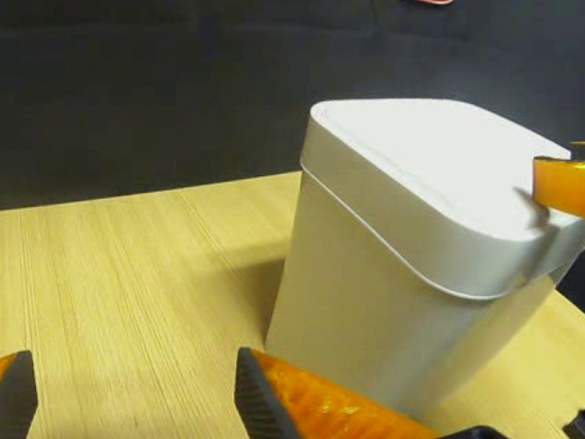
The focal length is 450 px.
Q1. Which has the larger depth value, the white garbage bin located at (412, 272) or the tabletop located at (103, 272)? Tell me briefly.
A1. The tabletop, by depth.

Q2. how far away is the point at (264, 267) from the camera in this shot
Tell me briefly.
A2. Around 62.2 cm.

Q3. Estimate how far from the lens the point at (181, 213) is. Tell me briefly.
A3. Estimated at 68.1 cm.

Q4. how far away is the point at (50, 195) from the camera in this shot
Answer in a sentence.
A4. The point at (50, 195) sits about 57.6 cm away.

Q5. Along the viewing direction, how far away is the point at (410, 45)? Answer in a sentence.
A5. That's 78.6 cm.

